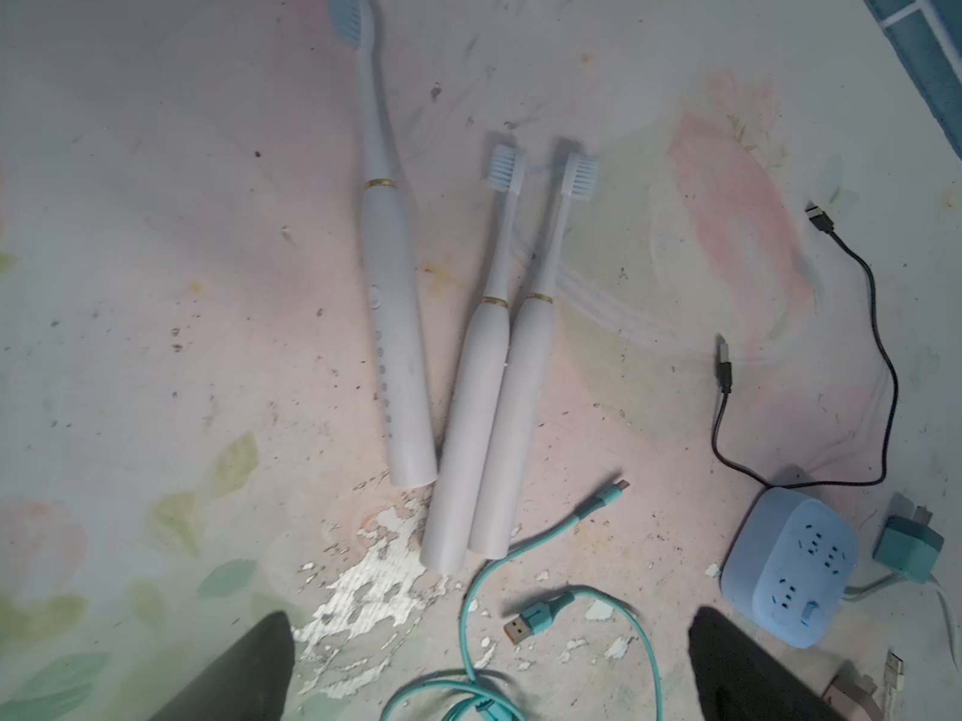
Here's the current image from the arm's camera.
Measured from the camera, the blue socket block is 11.5 inches away.
The arm's lateral step to align the jaws with the lone toothbrush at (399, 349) is 1.7 inches to the left.
Along the tool axis, the lone toothbrush sits beyond the tool tip by 4.7 inches.
For alignment with the blue socket block, the direction of travel is right.
